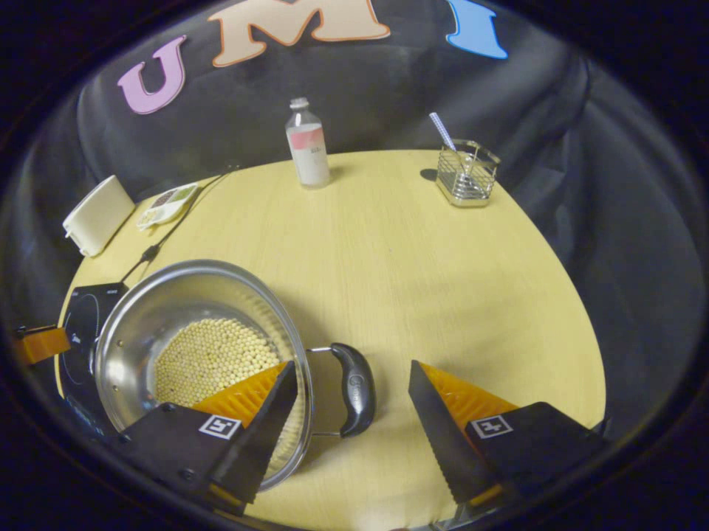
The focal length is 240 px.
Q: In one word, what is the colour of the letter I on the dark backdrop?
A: Blue
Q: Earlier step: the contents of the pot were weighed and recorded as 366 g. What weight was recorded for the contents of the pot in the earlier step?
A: 366 g
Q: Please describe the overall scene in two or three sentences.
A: A pale wooden table stands before dark fabric on which large decorative letters are displayed. A metal pot holding many small, round, pale items is at the left, with the two jaws of a gripper in the foreground. Farther back are a bottle, a wire basket containing a utensil, and a few other items near the left edge.
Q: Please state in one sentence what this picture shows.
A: The picture shows a gripper's view of a table with a metal pot, a bottle and a wire basket set against a dark backdrop.
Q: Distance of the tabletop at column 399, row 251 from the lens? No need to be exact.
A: 304 millimeters
